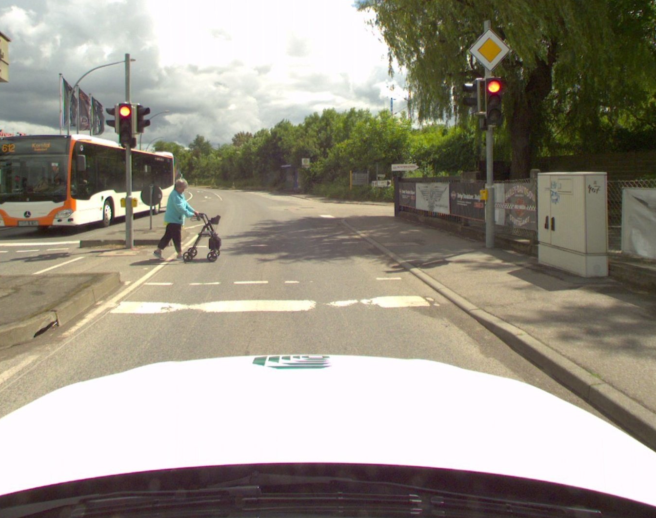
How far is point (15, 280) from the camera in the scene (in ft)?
20.5

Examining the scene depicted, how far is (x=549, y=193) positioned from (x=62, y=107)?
2832 cm

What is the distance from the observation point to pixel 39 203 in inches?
497

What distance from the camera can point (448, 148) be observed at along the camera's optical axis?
119 feet

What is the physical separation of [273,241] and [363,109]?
104 feet

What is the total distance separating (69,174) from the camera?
12.7 meters

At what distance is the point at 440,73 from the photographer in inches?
681

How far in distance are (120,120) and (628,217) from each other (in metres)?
9.20

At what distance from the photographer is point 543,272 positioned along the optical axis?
6.96 meters

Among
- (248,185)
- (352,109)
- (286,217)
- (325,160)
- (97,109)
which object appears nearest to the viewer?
(286,217)

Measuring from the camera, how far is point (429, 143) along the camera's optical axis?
37.6 m

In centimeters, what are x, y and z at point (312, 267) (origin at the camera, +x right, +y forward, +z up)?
(-29, 813, -10)

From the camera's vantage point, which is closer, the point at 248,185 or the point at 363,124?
the point at 363,124

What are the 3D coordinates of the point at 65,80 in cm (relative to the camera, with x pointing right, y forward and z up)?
(-1614, 2622, 1061)

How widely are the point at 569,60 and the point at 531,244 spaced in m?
10.6

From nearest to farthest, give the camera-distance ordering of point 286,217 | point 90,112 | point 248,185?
point 286,217, point 90,112, point 248,185

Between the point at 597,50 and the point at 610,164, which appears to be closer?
the point at 597,50

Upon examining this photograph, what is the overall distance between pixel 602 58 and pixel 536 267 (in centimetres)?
1179

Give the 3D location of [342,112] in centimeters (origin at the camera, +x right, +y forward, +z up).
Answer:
(144, 4930, 1551)

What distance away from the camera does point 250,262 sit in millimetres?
8588

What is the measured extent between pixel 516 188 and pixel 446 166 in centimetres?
2855

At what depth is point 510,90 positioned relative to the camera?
1753 cm

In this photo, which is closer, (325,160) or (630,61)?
(630,61)
